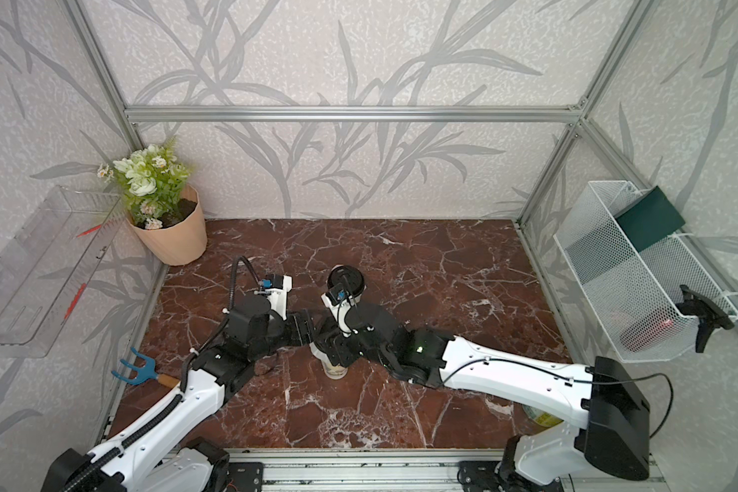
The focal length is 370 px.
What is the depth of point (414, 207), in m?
1.24
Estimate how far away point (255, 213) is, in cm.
126.0
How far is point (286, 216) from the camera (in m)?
1.27
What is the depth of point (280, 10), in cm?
79.8
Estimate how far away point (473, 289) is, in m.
1.06
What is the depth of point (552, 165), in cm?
107.3
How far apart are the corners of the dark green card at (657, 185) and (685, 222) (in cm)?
9.2
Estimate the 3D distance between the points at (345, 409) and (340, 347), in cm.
25.8
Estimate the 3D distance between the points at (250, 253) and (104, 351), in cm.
45.8
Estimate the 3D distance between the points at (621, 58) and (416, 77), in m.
0.46
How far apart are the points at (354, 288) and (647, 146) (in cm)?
70.5
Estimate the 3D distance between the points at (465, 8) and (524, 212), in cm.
68.8
